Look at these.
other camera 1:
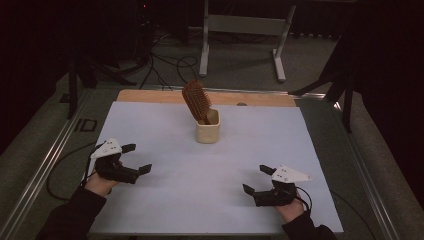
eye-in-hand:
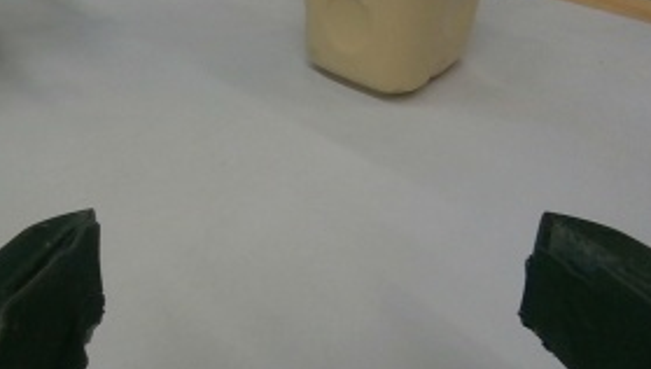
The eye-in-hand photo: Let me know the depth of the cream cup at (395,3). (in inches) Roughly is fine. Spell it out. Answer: ten inches
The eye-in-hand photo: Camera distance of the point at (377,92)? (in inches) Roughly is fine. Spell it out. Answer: twelve inches
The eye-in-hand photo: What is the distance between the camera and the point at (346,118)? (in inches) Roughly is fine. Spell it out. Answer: eleven inches
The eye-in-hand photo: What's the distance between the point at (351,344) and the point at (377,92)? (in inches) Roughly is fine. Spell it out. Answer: seven inches
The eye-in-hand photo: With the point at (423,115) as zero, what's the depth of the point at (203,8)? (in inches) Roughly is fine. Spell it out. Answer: four inches
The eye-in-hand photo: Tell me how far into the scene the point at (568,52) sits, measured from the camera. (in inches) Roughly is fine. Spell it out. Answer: fourteen inches
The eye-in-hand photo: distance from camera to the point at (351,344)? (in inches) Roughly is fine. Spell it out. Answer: seven inches
